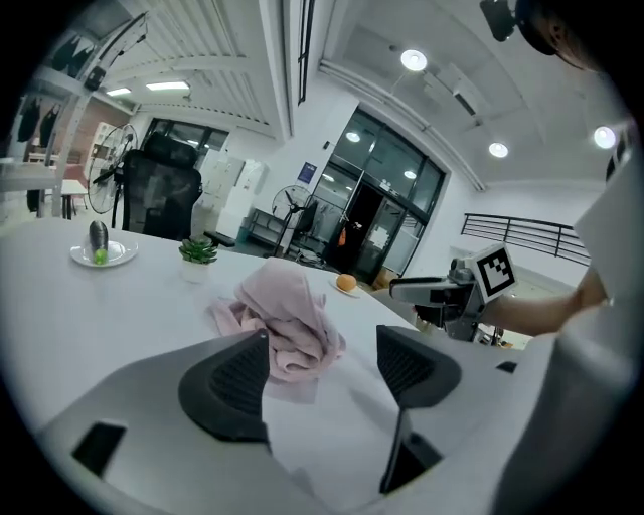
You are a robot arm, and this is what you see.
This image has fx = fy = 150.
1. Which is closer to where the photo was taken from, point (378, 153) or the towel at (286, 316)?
Looks like the towel at (286, 316).
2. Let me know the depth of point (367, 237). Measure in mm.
Depth: 3865 millimetres.
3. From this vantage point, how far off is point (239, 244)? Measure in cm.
272.1 centimetres or so.
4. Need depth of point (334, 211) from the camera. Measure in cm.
Roughly 357.2 centimetres.
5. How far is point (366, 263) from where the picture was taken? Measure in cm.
Estimated at 404.0 centimetres.
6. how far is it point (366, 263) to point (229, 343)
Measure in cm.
417.2 centimetres or so.
